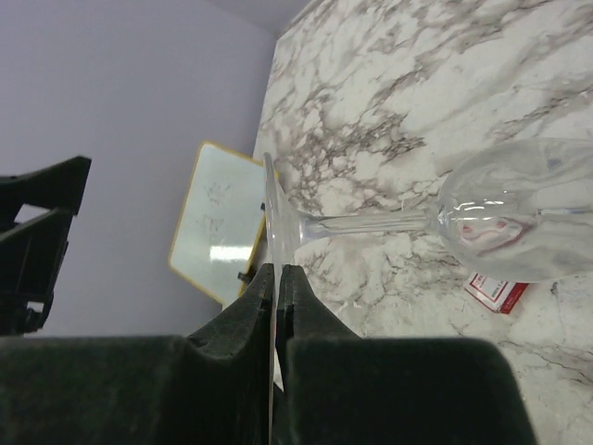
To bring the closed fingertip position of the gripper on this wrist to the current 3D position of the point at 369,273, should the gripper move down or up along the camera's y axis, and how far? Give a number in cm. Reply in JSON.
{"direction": "down", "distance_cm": 4.3}

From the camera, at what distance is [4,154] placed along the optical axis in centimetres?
69.9

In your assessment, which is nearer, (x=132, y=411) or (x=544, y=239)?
(x=132, y=411)

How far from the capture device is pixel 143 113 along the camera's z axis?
807mm

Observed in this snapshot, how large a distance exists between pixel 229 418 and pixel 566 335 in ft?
0.95

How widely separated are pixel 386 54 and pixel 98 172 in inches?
24.75

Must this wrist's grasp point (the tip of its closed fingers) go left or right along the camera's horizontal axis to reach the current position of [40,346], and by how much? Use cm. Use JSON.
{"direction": "left", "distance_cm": 1.7}

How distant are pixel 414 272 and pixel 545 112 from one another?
0.19 m

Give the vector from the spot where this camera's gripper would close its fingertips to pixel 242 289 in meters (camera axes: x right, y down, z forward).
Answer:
(-0.104, 0.112, 0.575)

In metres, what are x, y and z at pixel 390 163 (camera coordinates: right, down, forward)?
(0.114, -0.075, 0.450)

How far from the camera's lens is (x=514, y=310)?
28.9 cm

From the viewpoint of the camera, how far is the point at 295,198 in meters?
0.65

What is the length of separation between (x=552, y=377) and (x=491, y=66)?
0.28 metres

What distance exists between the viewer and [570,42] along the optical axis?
28.9cm

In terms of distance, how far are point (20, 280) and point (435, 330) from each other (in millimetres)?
371

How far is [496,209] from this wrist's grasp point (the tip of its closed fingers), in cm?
9.8

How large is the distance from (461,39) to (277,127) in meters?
0.46

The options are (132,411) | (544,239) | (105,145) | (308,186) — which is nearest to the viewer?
(132,411)

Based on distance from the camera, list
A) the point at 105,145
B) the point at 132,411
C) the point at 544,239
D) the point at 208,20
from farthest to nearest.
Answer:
the point at 208,20
the point at 105,145
the point at 544,239
the point at 132,411

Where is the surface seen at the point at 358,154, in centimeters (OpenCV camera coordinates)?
(8.4, -9.8, 51.2)

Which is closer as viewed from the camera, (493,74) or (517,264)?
(517,264)

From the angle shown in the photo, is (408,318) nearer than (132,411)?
No

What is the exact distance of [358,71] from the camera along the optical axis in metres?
0.55

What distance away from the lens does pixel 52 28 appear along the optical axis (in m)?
0.72

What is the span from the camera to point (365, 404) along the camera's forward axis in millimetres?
30

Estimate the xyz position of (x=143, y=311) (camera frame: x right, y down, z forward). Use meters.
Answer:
(-0.359, 0.203, 0.840)

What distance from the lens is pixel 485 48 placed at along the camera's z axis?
358 millimetres
